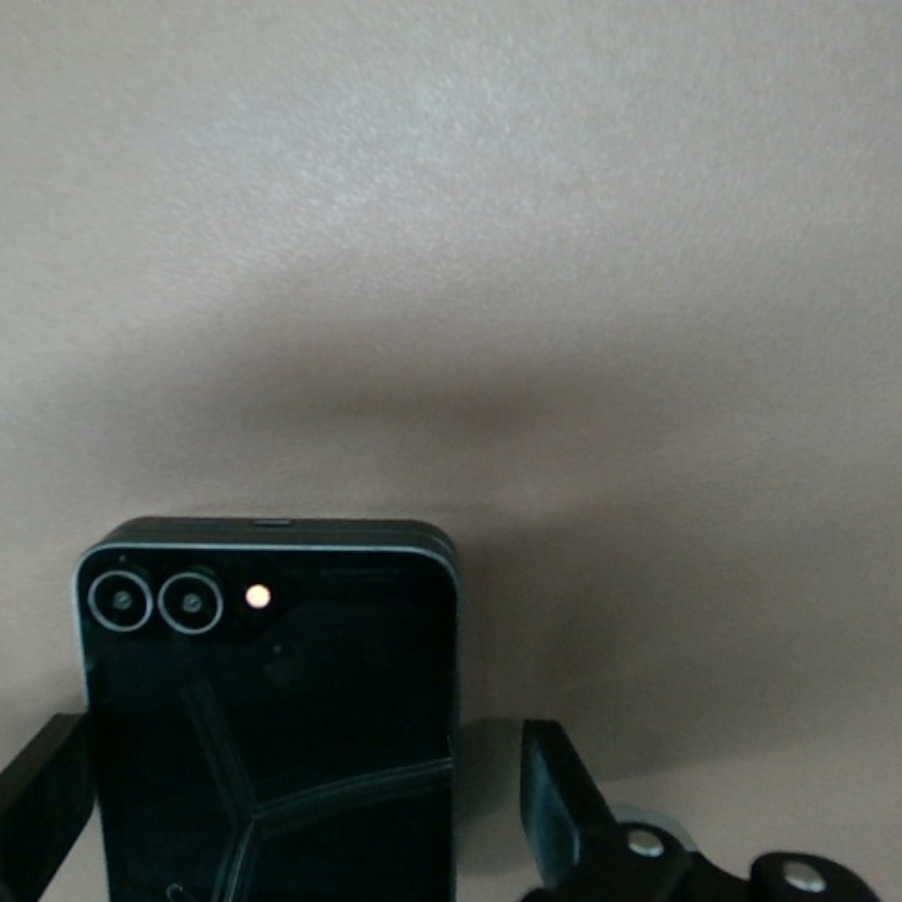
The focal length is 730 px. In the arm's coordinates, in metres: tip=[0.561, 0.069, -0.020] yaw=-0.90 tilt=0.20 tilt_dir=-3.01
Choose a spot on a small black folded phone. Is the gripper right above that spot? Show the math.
Small black folded phone: pixel (271, 715)
Spot straight below the gripper: (309, 734)
Error right in the picture ~ -0.003 m
Error up in the picture ~ 0.022 m
Picture right, in the arm's axes = (cos(yaw), sin(yaw)) = (cos(-0.90), sin(-0.90)) = (0.622, -0.783)
Picture up, in the arm's axes = (-sin(yaw), cos(yaw)) = (0.783, 0.622)
Move = error right * picture right + error up * picture up = -0.003 * (0.622, -0.783) + 0.022 * (0.783, 0.622) = (0.015, 0.016) m
New position = tip + move = (0.561, 0.069) + (0.015, 0.016) = (0.576, 0.085) m
Length of the move = sqrt(0.015**2 + 0.016**2) = 0.022 m
Lined up (within 0.02 m)? 0.022 >= 0.02, so no
